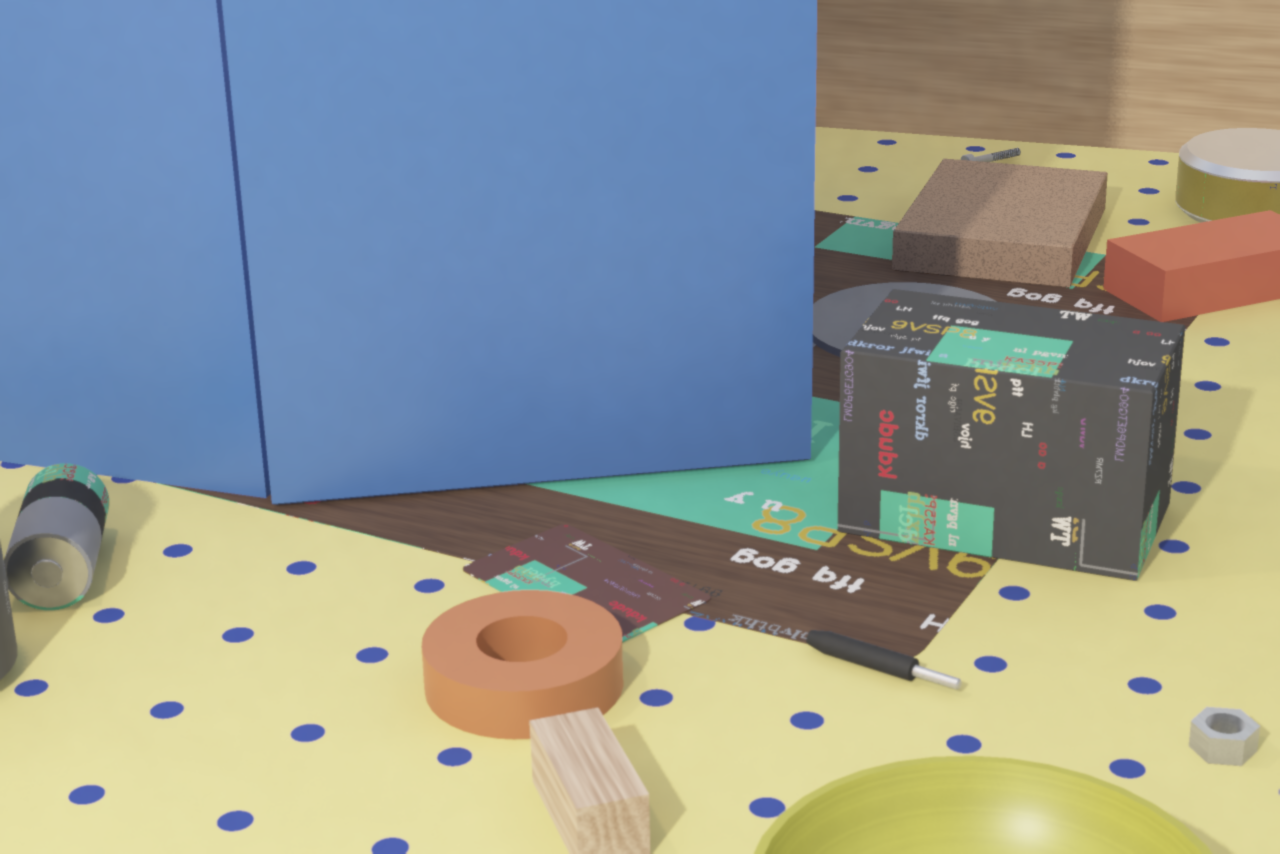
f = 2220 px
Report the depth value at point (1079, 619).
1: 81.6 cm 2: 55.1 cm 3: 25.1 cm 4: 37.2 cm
1

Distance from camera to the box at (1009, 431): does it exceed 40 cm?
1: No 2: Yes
2

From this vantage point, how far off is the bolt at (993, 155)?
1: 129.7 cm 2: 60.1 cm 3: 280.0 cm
1

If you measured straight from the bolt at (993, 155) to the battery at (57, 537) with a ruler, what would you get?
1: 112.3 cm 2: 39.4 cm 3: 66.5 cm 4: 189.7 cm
3

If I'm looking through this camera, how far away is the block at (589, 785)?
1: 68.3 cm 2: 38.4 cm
1

